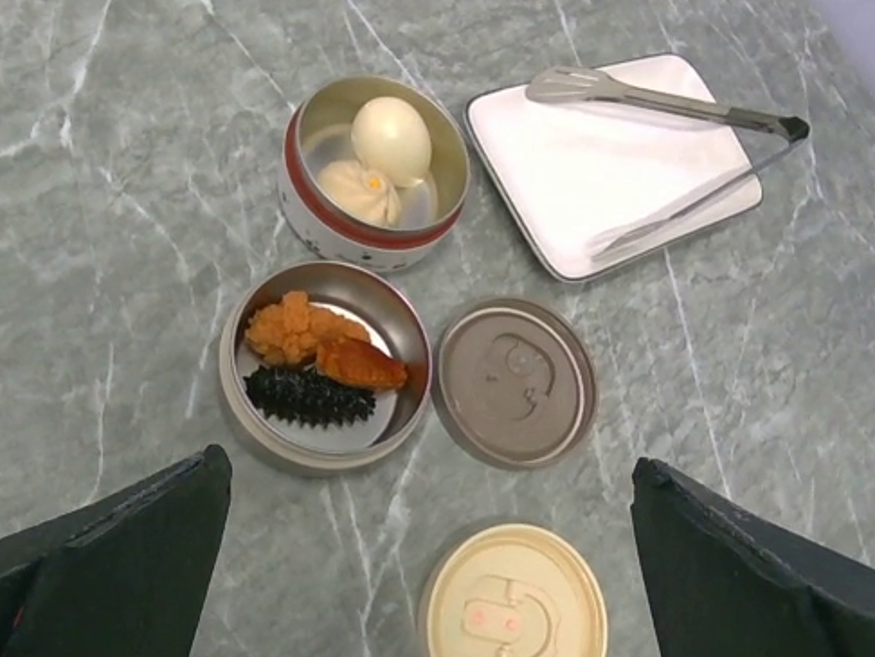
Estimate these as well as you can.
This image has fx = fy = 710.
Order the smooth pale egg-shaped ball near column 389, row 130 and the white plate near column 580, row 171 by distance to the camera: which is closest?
The closer one is the smooth pale egg-shaped ball.

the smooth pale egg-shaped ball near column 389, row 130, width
5.4 cm, roughly.

